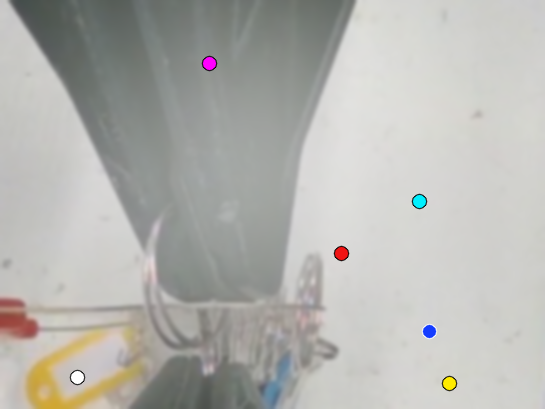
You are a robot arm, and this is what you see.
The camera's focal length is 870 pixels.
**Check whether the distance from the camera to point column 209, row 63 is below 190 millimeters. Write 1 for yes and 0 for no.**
1

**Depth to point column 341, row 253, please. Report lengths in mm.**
Point column 341, row 253 sits 358 millimeters from the camera.

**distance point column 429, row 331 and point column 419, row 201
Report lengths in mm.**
Straight-line distance, point column 429, row 331 to point column 419, row 201: 57 millimeters.

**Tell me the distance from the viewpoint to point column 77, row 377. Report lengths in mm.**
The z-distance from the camera to point column 77, row 377 is 321 millimeters.

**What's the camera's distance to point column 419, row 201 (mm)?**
The distance from the camera to point column 419, row 201 is 374 millimeters.

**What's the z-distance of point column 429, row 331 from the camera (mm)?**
The distance between the lens and point column 429, row 331 is 354 millimeters.

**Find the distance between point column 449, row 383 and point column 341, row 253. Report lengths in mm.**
Measured in 3D, the distance from point column 449, row 383 to point column 341, row 253 is 68 millimeters.

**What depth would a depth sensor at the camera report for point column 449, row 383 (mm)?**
The range from the camera to point column 449, row 383 is 348 millimeters.

